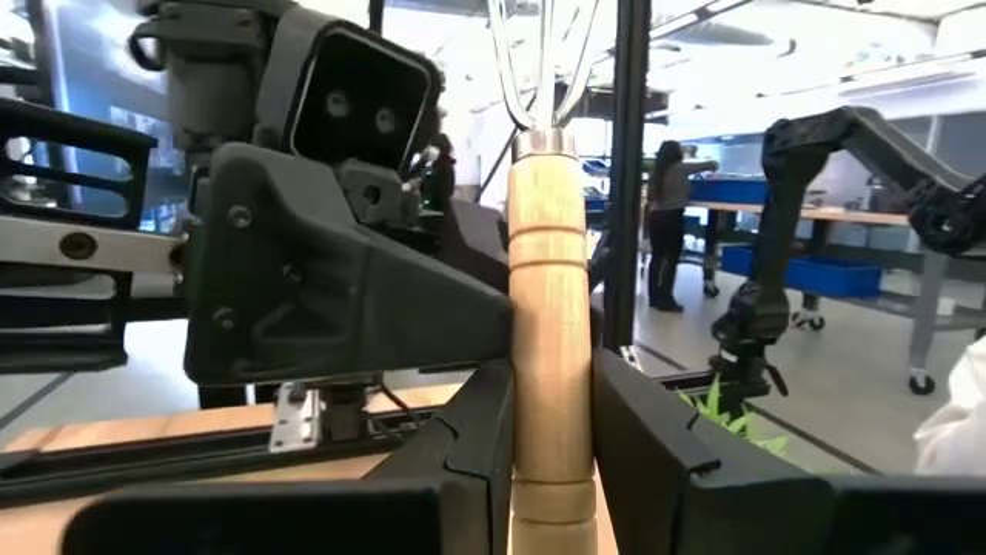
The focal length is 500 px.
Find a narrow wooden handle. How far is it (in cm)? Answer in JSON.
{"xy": [546, 205], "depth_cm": 10.1}
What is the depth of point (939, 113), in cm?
433.3
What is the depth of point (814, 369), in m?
3.31
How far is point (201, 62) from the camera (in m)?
0.19
